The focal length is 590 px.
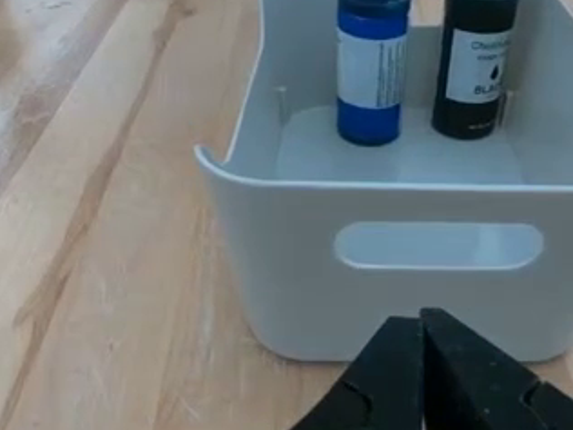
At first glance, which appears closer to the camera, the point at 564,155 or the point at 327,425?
the point at 327,425

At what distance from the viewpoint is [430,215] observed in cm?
15.4

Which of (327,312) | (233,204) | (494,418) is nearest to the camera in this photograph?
(494,418)

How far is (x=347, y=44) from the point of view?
27.8cm

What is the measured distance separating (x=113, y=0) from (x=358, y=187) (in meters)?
0.416

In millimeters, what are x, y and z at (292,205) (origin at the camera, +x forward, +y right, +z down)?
(157, 2, -2)

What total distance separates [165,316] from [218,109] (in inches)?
6.22

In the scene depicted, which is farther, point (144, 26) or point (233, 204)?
point (144, 26)

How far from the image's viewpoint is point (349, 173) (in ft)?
0.956

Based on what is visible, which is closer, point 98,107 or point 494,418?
point 494,418

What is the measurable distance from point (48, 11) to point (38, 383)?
36.2cm

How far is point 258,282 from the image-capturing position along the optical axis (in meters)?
0.183

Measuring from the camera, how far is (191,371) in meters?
0.208

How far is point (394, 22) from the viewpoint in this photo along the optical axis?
0.266 metres

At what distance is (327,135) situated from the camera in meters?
0.318

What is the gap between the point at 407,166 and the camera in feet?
0.966

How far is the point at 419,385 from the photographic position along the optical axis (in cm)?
7.2

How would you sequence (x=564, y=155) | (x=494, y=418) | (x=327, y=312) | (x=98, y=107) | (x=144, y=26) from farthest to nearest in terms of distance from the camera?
(x=144, y=26) > (x=98, y=107) > (x=564, y=155) > (x=327, y=312) > (x=494, y=418)

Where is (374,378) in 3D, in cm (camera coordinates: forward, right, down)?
(7.4, 1.1, 2.1)

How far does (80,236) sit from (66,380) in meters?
0.077

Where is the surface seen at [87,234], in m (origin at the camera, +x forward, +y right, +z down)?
(0.269, -0.085, 0.009)

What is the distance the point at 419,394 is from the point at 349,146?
0.247m

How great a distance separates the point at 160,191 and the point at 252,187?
0.146m
